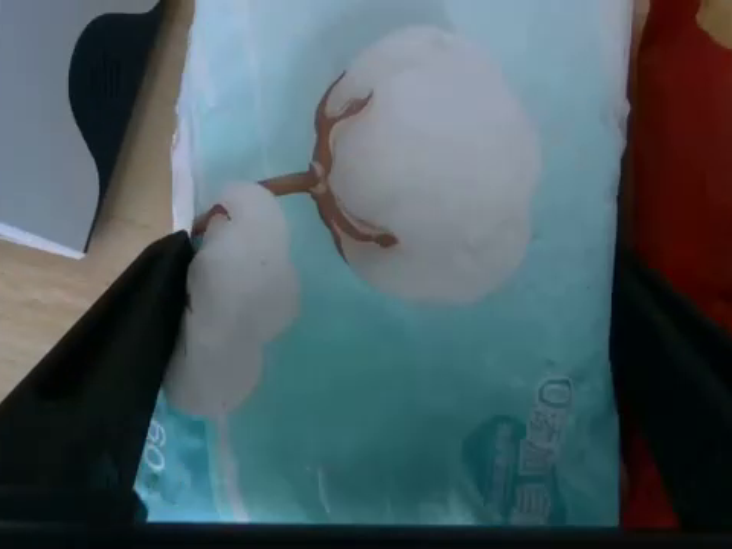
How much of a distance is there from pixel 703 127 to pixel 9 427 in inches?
5.81

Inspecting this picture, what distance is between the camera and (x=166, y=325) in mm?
102

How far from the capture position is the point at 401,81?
0.314 ft

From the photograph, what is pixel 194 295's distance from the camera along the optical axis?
104 mm

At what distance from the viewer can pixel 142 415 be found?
9.2 cm

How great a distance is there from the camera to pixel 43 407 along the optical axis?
0.244 ft

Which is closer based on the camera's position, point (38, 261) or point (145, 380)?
point (145, 380)

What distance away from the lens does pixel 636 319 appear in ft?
0.321

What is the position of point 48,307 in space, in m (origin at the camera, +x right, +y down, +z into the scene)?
(-0.112, 0.012, 0.171)

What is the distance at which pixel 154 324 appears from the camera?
3.79 inches

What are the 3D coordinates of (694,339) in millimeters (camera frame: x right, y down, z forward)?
(61, 12, 94)

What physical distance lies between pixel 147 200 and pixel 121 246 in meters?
0.018

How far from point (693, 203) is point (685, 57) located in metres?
0.034

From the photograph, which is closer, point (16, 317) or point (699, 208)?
point (699, 208)

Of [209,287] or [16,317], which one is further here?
[16,317]

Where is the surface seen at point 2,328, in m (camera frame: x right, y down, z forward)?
(-0.128, 0.019, 0.171)

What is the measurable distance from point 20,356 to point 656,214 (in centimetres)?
20.1

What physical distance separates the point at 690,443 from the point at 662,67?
3.40 inches

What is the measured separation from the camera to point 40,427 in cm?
7.1

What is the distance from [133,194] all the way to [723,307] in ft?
0.583

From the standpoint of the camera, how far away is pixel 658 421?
93 mm
